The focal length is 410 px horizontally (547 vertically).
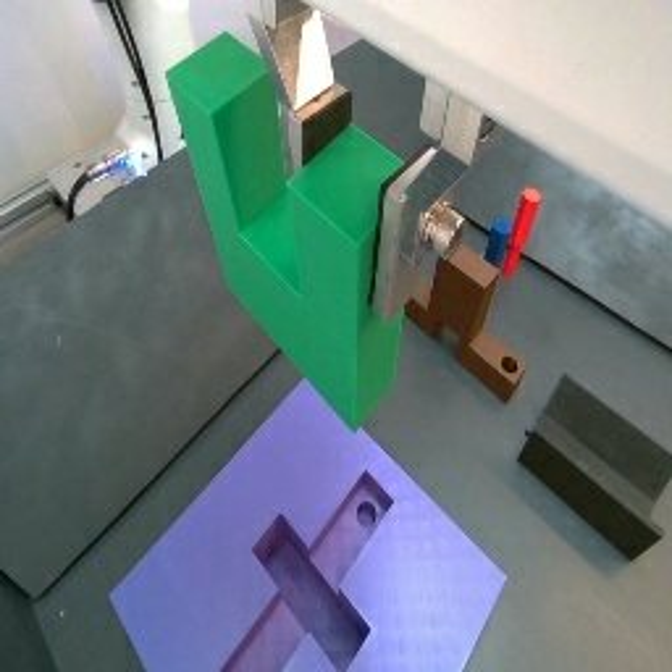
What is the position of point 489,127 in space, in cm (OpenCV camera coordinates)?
(3.9, -3.9, 9.9)

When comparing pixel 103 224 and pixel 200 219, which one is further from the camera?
pixel 200 219

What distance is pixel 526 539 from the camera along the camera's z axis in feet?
1.32

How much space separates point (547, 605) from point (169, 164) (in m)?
0.50

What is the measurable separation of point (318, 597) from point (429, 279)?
35.1cm

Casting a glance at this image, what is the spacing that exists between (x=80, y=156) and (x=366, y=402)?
0.76m

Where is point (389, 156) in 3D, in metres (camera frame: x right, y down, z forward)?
(0.020, -0.045, 0.135)

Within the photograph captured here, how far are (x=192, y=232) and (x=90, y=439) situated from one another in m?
0.19

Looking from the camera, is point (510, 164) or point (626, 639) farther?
point (510, 164)

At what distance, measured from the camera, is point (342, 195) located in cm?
12.7

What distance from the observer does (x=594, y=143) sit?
6.1 centimetres

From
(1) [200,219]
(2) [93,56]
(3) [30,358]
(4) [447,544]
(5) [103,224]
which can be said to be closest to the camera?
(4) [447,544]

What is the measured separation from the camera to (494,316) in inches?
21.52

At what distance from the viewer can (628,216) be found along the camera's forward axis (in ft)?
1.75

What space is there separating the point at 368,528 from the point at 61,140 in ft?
2.37

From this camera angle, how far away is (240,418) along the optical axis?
473 mm

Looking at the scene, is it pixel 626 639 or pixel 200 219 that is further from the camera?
pixel 200 219

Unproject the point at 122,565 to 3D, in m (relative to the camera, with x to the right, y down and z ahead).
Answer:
(-0.199, 0.164, 0.393)

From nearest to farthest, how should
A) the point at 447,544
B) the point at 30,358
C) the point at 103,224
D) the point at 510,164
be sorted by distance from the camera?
the point at 447,544
the point at 30,358
the point at 103,224
the point at 510,164

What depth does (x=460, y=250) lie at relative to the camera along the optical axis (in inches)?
18.04

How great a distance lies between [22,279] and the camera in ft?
1.22

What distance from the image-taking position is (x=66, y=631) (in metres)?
0.36

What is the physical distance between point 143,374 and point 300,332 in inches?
11.90
